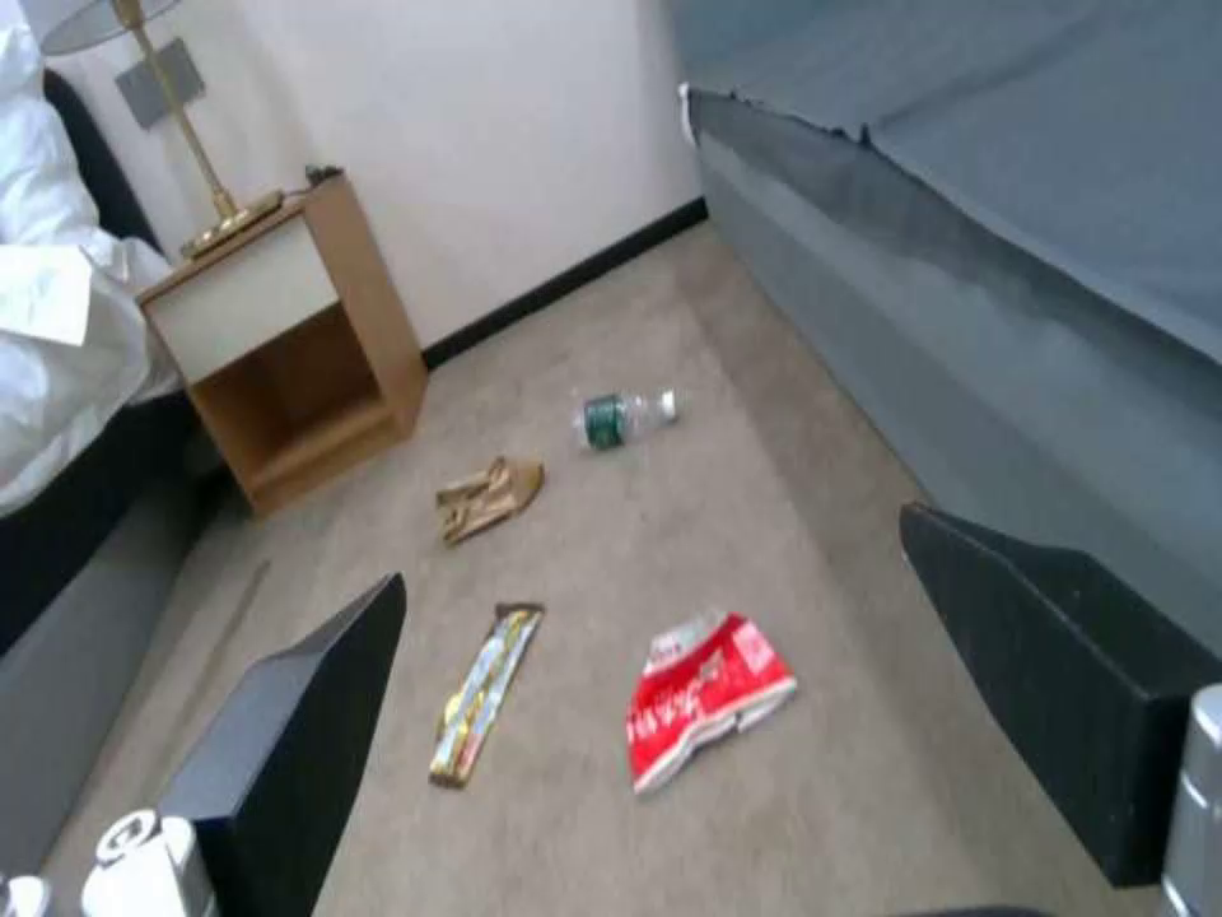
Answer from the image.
[request] How long is the small bottle from one end to the other?
A. 36.0 cm
B. 16.7 cm
C. 7.8 cm
D. 3.6 cm
[reply] B
[request] Given the red-and-white packet and the tan paper bag, return the one farther from the camera.
A. the red-and-white packet
B. the tan paper bag
[reply] B
[request] Which has the lower depth value, the yellow-green wrapper or the small bottle?
A. the yellow-green wrapper
B. the small bottle
[reply] A
